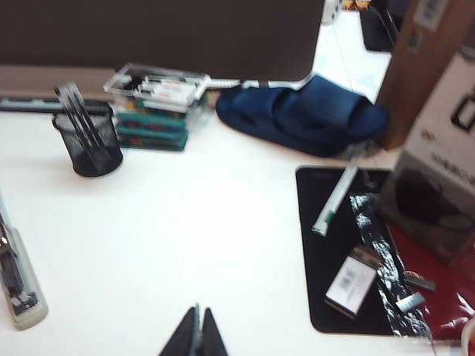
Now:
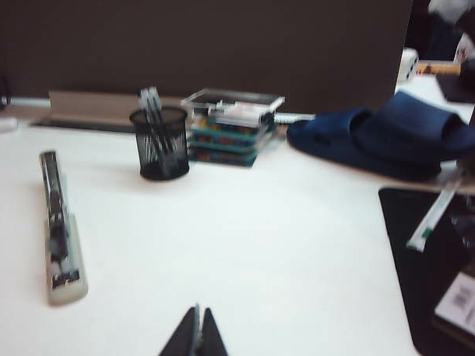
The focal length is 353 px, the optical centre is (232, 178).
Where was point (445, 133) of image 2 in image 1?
[351, 118]
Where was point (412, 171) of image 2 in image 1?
[324, 149]
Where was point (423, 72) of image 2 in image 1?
[349, 8]
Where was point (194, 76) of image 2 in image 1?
[114, 43]
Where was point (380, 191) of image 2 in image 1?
[296, 172]
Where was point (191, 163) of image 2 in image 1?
[123, 150]
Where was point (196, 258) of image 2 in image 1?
[140, 263]
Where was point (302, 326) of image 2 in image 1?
[230, 318]
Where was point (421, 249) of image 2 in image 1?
[323, 233]
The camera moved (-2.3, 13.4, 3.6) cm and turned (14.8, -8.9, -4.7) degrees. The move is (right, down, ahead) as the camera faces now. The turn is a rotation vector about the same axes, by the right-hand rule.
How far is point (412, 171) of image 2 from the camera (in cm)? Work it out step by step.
In image 1: (324, 149)
Lens distortion: small
With the camera's turn undone = (324, 149) rotated by (-14.8, 8.9, 4.7) degrees = (386, 253)
Disparity in y = 253 - 171 = 82 px
Pixels from centre = 253 - 178 = 75 px
Depth = (focal length * move down - pixels from centre * move ahead) / disparity = (353 * 13.4 - 75 * 3.6) / 82 = (4730.2 - 270) / 82 = 4460.2 / 82 = 54.4 cm
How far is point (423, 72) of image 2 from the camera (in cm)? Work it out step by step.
In image 1: (349, 8)
Lens distortion: small
With the camera's turn undone = (349, 8) rotated by (-14.8, 8.9, 4.7) degrees = (411, 115)
Disparity in y = 115 - 72 = 43 px
Pixels from centre = 115 - 178 = -63 px
Depth = (focal length * move down - pixels from centre * move ahead) / disparity = (353 * 13.4 - (-63) * 3.6) / 43 = (4730.2 - (-226.8)) / 43 = 4957 / 43 = 115.3 cm
